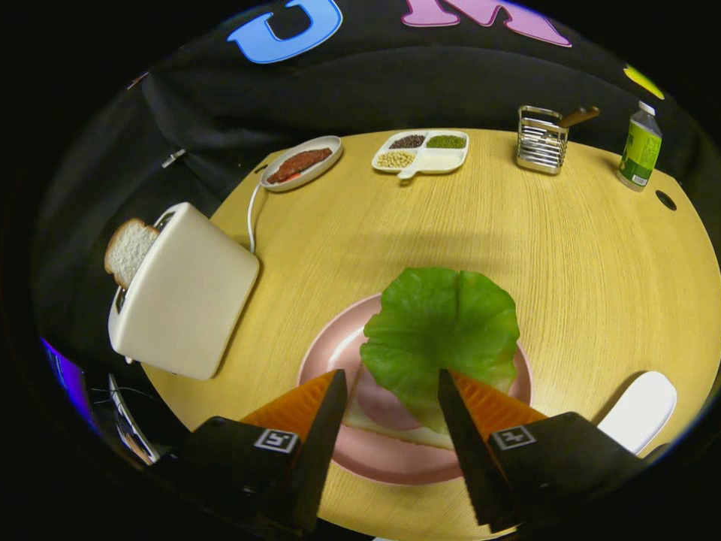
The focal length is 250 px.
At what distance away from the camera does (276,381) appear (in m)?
0.261

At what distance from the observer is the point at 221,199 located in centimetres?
87.4

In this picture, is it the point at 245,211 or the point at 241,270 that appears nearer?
the point at 241,270

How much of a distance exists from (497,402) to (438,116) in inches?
23.85

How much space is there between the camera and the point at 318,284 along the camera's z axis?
0.311m

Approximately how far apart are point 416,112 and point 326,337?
1.851 feet

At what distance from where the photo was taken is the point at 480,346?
139 mm

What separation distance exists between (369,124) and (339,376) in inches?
24.85

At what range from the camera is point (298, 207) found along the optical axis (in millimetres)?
429

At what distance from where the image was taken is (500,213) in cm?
26.0

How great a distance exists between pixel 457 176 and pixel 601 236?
22.8cm

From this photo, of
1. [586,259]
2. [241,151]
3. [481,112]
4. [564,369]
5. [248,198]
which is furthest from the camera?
[241,151]

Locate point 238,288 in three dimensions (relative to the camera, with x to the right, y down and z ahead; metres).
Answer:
(-0.174, 0.027, 0.318)

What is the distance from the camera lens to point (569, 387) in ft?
0.442

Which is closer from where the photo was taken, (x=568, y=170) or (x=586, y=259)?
(x=586, y=259)

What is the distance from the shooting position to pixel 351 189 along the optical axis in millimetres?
396

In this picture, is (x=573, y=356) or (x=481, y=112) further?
(x=481, y=112)

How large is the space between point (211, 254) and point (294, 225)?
16.6cm

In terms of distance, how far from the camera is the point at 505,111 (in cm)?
35.2

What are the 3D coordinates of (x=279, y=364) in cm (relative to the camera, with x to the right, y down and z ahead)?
(-10.3, 12.9, 27.2)

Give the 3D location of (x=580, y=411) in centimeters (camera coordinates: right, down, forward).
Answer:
(19.2, 14.7, 11.4)

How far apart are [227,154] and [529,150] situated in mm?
935

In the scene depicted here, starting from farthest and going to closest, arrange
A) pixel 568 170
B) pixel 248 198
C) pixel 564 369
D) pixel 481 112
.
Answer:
pixel 248 198 > pixel 481 112 > pixel 568 170 > pixel 564 369
